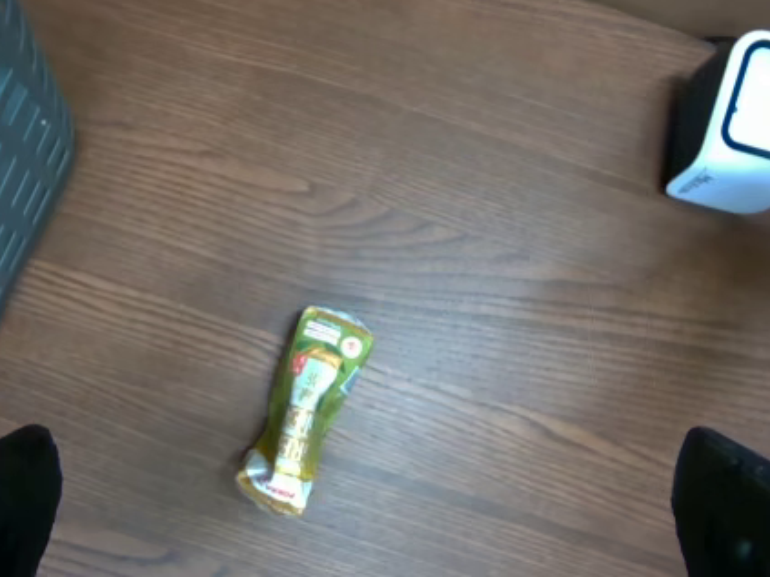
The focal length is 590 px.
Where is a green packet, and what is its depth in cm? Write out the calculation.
Location: (328, 352)
Opposite edges: (263, 506), (344, 313)
Size in the image = sqrt((344 - 263)**2 + (506 - 313)**2) = 209 px
Physical size ~ 13.6 cm
Distance from the camera = focal length * physical size / size in the image = 590 * 13.6 / 209 = 38.4 cm
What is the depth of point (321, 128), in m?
0.484
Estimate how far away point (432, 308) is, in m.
0.463
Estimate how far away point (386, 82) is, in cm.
49.9
